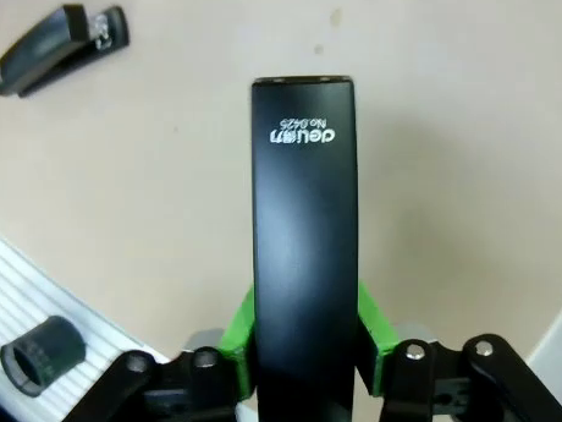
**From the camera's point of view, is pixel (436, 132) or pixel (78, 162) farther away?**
pixel (78, 162)

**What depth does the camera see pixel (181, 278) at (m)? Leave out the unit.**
0.318

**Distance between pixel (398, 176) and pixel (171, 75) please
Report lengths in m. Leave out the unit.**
0.163

